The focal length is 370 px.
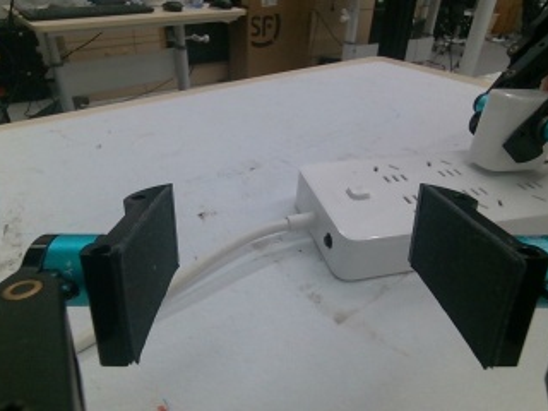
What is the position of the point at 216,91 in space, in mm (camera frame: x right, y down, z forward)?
(-76, -150, 486)

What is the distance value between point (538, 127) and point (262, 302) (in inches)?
7.81

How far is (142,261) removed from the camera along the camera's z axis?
83mm

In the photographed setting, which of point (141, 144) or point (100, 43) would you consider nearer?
point (141, 144)

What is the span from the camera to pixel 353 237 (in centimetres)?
19.5

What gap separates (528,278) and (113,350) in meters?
0.08

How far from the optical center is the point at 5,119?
1.36 m

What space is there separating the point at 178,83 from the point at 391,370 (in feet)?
6.40

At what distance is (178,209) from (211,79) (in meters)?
2.54

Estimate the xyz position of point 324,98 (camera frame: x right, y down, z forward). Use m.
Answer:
(0.064, -0.137, 0.477)

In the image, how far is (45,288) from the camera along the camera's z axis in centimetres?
6.5

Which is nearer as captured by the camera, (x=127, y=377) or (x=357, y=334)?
(x=127, y=377)

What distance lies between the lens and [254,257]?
0.22m

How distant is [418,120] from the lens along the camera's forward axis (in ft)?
1.38

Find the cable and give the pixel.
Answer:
(233,244)

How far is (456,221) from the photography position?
9.0 centimetres

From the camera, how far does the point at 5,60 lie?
2106 mm

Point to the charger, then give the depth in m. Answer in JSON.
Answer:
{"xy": [506, 129], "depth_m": 0.240}

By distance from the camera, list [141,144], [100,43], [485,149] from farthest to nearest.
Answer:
1. [100,43]
2. [141,144]
3. [485,149]
